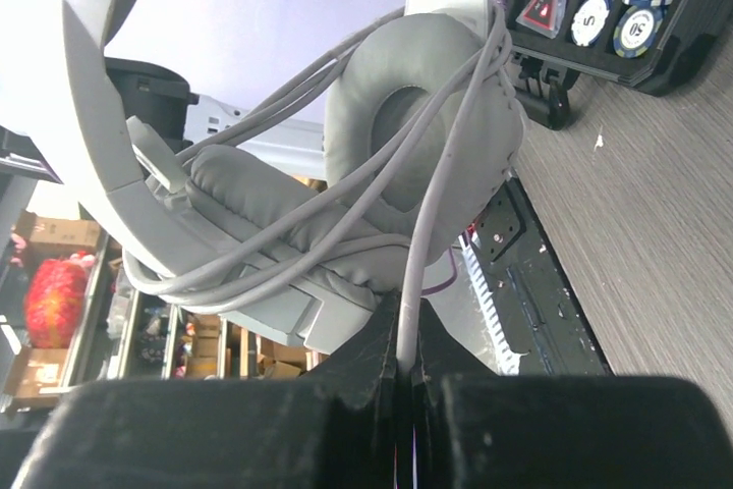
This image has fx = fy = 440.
> How far does the TCP still need to travel forward to reach the level of the ear cup seen at x=405, y=60 (centimetres)? Answer in JSON.
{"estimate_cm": 9.7}
